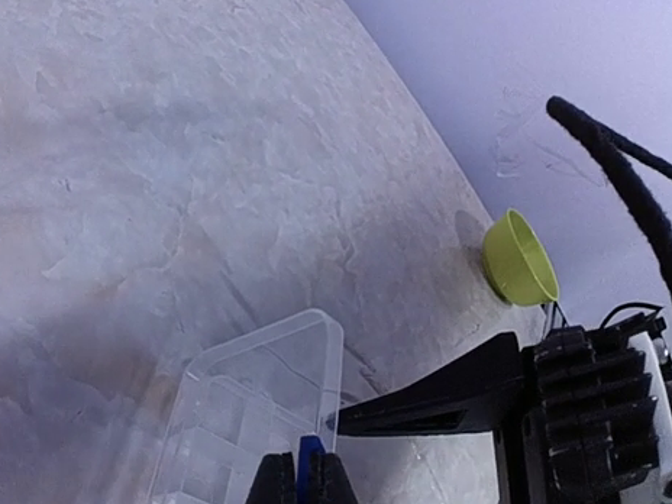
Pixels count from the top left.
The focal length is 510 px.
Query: Where along the depth axis is the spot at pixel x=287, y=275, counting from the camera, in centimeters? Number only.
Result: 27.6
Query: What's the distance from my viewpoint to the spot at pixel x=9, y=346, in centimeters? Number only.
Result: 14.3
Query: How much distance separates the camera from the spot at pixel x=287, y=190, in centimeters? Number only.
Result: 31.6
